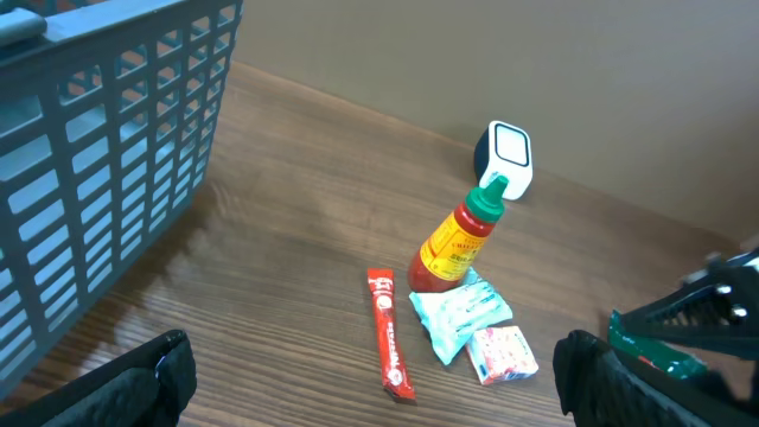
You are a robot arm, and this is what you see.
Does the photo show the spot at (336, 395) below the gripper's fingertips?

Yes

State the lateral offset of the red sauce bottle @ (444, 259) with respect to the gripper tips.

7.3 centimetres to the right

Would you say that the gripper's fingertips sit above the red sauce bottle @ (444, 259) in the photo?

No

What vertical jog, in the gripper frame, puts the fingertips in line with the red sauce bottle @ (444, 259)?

16.6 centimetres down

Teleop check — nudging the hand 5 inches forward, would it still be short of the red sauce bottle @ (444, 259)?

Yes

